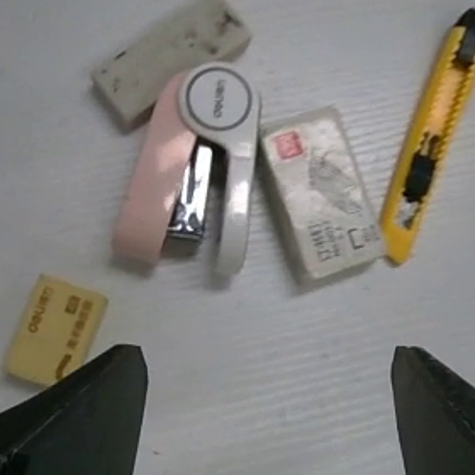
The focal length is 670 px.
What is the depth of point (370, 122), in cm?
25.0
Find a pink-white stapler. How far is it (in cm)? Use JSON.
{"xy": [211, 104], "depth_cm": 21.2}
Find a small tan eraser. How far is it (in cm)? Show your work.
Position in the image: (63, 312)
Endpoints: (34, 383), (74, 287)
Span in pixels = sqrt((74 - 34)**2 + (383 - 287)**2) = 104 px
True span ~ 3.2 cm
Depth = focal length * true span / span in pixels = 670 * 3.2 / 104 = 20.6 cm
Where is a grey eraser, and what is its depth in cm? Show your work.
Position in the image: (204, 31)
Endpoints: (105, 101), (236, 12)
Span in pixels = sqrt((236 - 105)**2 + (101 - 12)**2) = 158 px
True span ~ 5.6 cm
Depth = focal length * true span / span in pixels = 670 * 5.6 / 158 = 23.7 cm
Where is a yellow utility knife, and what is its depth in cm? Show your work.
Position in the image: (452, 82)
Endpoints: (410, 126), (450, 141)
Span in pixels = sqrt((450 - 410)**2 + (141 - 126)**2) = 43 px
True span ~ 1.6 cm
Depth = focal length * true span / span in pixels = 670 * 1.6 / 43 = 24.9 cm
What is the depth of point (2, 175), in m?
0.220
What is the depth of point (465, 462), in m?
0.089
